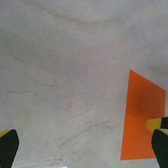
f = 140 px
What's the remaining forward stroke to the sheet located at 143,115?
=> 19.3 cm
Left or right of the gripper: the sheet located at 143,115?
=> Right
